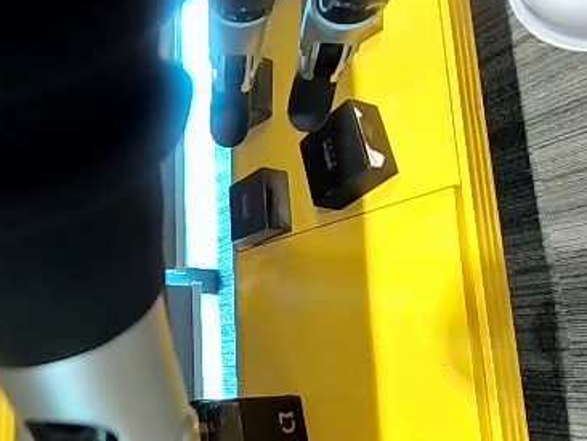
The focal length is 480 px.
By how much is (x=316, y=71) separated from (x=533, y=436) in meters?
0.572

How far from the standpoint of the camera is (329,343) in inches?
23.73

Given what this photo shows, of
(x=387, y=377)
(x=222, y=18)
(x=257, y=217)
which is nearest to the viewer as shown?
(x=222, y=18)

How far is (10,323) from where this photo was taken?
0.070 metres

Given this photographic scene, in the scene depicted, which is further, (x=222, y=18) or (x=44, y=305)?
(x=222, y=18)

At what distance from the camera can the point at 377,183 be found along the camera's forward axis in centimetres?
61.6

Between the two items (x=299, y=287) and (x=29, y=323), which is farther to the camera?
(x=299, y=287)

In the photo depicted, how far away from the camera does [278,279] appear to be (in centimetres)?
67.8

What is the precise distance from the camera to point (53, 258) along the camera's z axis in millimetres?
67

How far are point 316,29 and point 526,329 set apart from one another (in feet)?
1.826

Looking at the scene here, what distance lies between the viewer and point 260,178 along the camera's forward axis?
714 millimetres

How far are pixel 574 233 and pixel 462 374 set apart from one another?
198mm

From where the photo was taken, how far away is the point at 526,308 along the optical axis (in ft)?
2.004

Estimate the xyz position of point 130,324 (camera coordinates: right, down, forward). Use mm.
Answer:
(-28, 18, 82)

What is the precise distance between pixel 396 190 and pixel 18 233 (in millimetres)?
572

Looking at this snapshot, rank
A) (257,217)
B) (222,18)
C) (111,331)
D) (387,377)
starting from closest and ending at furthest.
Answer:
(111,331), (222,18), (387,377), (257,217)

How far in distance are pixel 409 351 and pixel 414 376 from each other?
0.080ft

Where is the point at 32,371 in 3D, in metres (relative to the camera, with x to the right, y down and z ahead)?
(-0.045, 0.026, 0.077)

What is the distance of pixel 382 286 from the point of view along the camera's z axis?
22.72 inches

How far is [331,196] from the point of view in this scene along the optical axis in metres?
0.641

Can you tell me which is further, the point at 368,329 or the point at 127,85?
the point at 368,329

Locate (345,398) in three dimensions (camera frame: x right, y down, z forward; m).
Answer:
(0.056, 0.203, 0.580)
